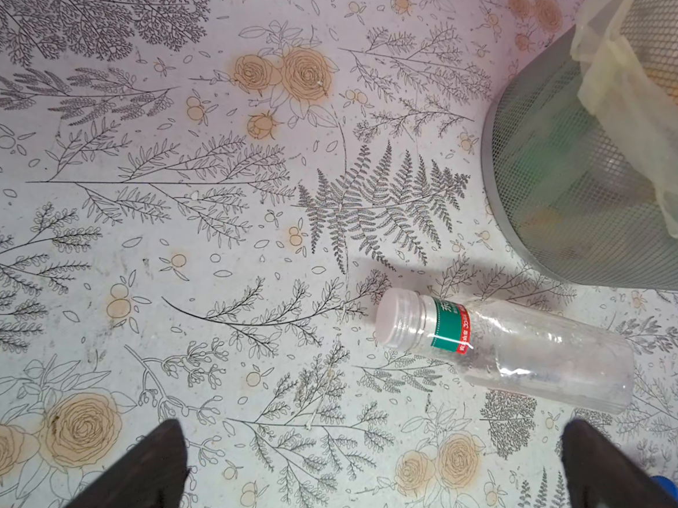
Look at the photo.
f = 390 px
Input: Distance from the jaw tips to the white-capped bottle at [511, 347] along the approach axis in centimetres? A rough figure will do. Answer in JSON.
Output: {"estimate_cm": 14}
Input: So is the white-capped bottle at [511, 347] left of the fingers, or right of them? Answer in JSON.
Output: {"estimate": "right"}
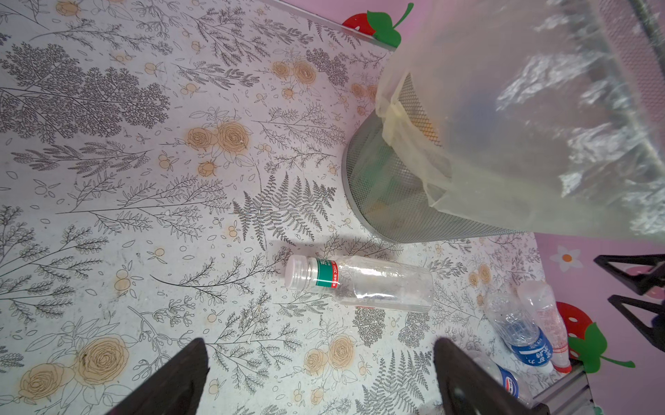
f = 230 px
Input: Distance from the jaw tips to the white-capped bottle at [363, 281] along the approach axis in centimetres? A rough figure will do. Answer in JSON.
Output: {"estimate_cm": 15}
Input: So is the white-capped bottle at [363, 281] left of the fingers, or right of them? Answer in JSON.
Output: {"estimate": "right"}
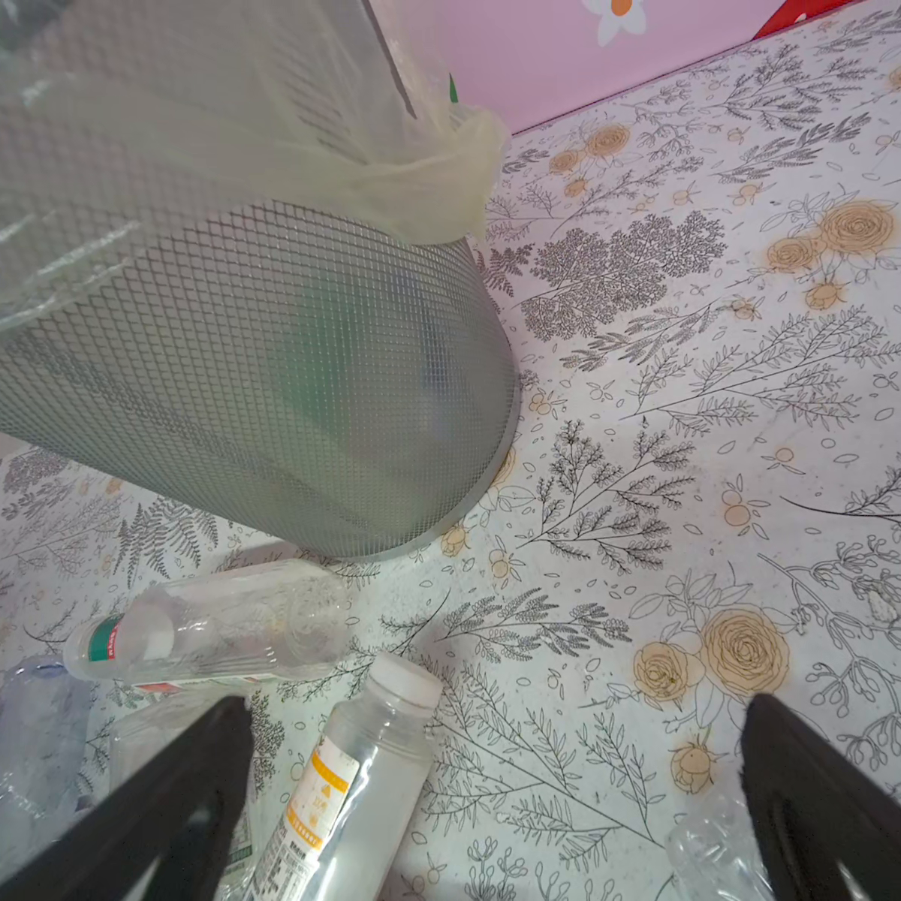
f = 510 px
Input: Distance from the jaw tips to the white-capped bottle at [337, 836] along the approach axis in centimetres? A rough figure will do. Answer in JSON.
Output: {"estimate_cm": 7}
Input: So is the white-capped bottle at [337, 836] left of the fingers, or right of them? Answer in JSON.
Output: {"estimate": "left"}
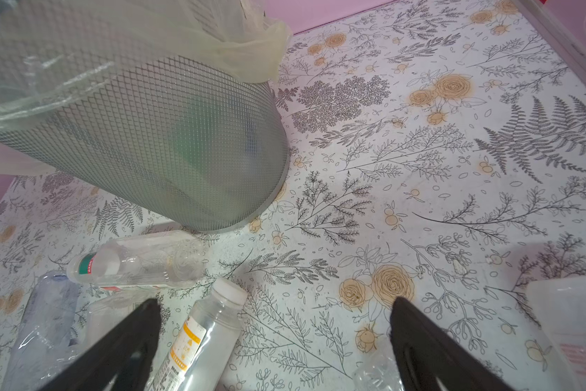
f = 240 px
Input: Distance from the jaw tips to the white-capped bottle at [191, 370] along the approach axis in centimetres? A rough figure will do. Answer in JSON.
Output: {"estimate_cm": 6}
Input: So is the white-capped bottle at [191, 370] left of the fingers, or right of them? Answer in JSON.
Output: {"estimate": "left"}
